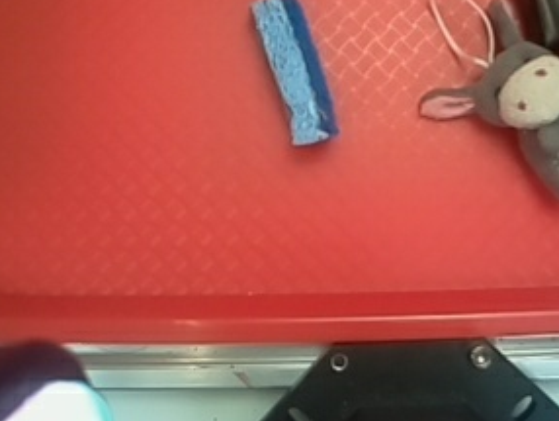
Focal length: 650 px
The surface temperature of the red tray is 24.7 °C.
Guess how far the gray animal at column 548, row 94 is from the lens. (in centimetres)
around 24 centimeters
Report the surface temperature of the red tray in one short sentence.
The red tray's surface temperature is 24.7 °C.
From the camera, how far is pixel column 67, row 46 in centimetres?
around 30 centimeters
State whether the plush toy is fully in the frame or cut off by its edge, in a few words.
Cut off by the edge
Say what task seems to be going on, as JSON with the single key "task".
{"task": "picking up or sorting small objects on a red tray"}
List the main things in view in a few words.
Blue sponge, gray plush animal, red tray, black bracket
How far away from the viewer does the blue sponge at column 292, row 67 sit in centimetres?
around 27 centimeters
